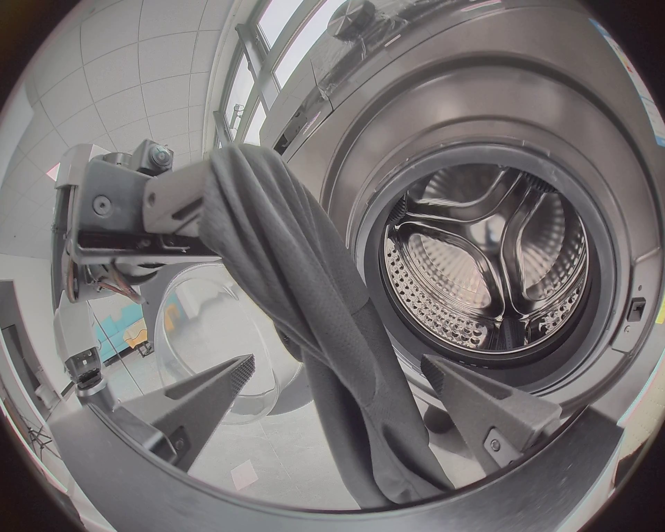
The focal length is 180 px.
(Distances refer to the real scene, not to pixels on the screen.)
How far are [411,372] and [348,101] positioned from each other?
40.4cm

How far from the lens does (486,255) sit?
0.34 metres

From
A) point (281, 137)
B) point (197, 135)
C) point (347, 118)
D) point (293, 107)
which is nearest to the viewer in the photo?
point (347, 118)

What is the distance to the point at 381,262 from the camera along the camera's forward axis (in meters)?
0.31

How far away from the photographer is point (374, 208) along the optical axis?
0.20 meters

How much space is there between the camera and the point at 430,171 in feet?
0.46

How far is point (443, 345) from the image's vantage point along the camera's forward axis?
0.28 m

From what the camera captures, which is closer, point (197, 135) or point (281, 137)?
point (281, 137)

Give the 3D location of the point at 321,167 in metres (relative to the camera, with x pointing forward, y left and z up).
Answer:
(0.231, 0.017, 0.135)

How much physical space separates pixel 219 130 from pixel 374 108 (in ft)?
10.48

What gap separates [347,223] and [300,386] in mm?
328

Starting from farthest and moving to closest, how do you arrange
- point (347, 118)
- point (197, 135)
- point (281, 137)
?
point (197, 135), point (281, 137), point (347, 118)

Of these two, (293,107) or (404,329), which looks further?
(404,329)

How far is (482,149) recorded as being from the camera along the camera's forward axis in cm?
9.9

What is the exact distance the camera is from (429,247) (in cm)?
46.8

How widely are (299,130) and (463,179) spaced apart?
0.36m

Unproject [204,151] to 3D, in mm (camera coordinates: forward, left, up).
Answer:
(2731, 2565, 2257)

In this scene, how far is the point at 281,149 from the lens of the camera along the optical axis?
26.9 centimetres

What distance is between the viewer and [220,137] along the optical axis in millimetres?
2081

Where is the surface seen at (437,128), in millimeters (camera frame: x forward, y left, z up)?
(119, -90, 119)

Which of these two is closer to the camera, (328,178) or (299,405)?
(328,178)

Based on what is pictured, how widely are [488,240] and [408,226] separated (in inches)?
8.68
